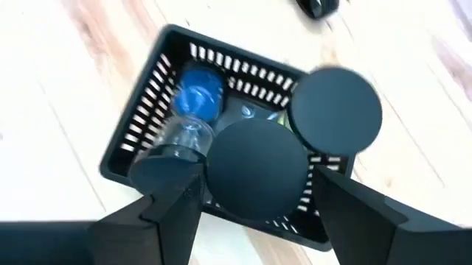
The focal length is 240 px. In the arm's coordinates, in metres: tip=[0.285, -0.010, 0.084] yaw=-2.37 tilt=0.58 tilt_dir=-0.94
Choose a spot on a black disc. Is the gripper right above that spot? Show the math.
Black disc: at (256, 157)
Where the gripper would land: (259, 173)
Error right in the image ≈ -0.002 m
Error up in the image ≈ 0.008 m
Image right, in the arm's axes = (cos(yaw), sin(yaw)) = (cos(-2.37), sin(-2.37)) = (-0.717, -0.697)
Image up, in the arm's axes = (-sin(yaw), cos(yaw)) = (0.697, -0.717)
Move = error right · image right + error up · image up = -0.002 · (-0.717, -0.697) + 0.008 · (0.697, -0.717) = (0.007, -0.004) m
New position = tip + move = (0.285, -0.010) + (0.007, -0.004) = (0.292, -0.014) m
Distance to move = √(0.007² + (-0.004)²) = 0.008 m
Lined up (within 0.02 m)? 0.008 < 0.02, so yes
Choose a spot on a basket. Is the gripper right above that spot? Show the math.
Basket: at (261, 78)
Where the gripper would land: (259, 173)
Error right in the image ≈ 0.014 m
Error up in the image ≈ 0.076 m
Image right, in the arm's axes = (cos(yaw), sin(yaw)) = (cos(-2.37), sin(-2.37)) = (-0.717, -0.697)
Image up, in the arm's axes = (-sin(yaw), cos(yaw)) = (0.697, -0.717)
Move = error right · image right + error up · image up = 0.014 · (-0.717, -0.697) + 0.076 · (0.697, -0.717) = (0.043, -0.064) m
New position = tip + move = (0.285, -0.010) + (0.043, -0.064) = (0.328, -0.074) m
Distance to move = √(0.043² + (-0.064)²) = 0.077 m
Lined up (within 0.02 m)? 0.077 ≥ 0.02, so no
